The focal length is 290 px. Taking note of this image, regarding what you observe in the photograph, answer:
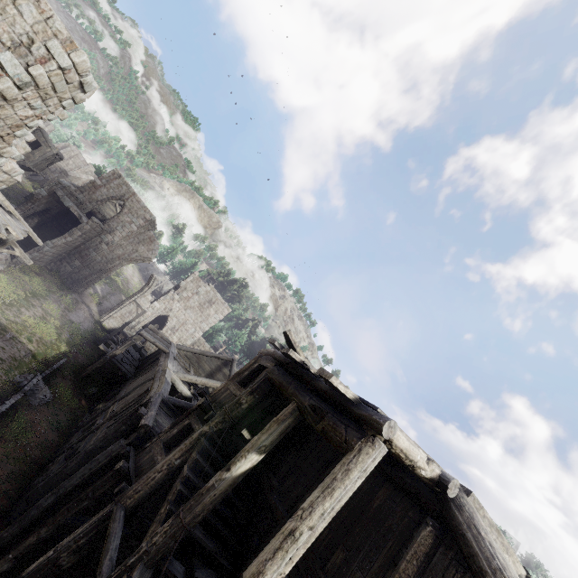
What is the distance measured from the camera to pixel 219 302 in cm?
3412

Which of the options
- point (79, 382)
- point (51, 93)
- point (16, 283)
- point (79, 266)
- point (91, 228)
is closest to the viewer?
point (51, 93)

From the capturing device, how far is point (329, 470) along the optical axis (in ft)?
23.5

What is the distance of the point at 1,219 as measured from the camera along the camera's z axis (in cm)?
985

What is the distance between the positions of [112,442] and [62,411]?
24.2ft

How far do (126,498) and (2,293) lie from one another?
1862cm

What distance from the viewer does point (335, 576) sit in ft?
17.6

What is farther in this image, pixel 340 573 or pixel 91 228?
pixel 91 228

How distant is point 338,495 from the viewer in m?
4.36

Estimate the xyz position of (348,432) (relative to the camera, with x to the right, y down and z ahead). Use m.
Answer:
(1.04, 2.51, 5.07)

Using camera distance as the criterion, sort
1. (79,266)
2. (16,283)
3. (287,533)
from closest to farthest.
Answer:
(287,533) < (16,283) < (79,266)

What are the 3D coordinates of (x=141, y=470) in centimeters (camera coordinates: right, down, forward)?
(-429, 529, 840)

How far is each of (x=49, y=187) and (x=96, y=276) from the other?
932 centimetres

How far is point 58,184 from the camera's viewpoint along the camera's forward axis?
22.9 meters

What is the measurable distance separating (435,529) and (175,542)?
4775 millimetres

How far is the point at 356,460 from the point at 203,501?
3.33 meters

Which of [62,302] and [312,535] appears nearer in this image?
[312,535]

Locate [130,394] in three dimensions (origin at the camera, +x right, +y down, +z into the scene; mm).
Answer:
(-8599, 5708, 15680)

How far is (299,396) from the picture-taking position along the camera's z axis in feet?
22.1

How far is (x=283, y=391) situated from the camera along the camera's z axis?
24.6 feet

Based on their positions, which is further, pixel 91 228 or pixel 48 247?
pixel 91 228

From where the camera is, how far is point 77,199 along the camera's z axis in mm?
26547

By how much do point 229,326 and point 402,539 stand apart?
243 feet
